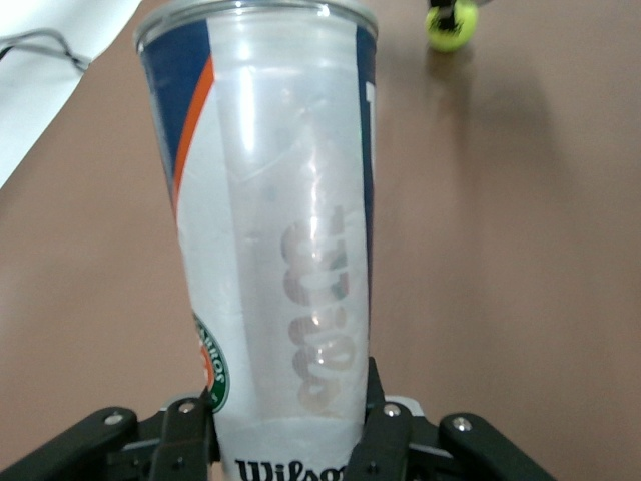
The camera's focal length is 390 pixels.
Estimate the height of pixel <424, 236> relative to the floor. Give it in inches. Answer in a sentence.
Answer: It's 0.0 in up.
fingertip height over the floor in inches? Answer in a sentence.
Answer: The drop is 6.8 in.
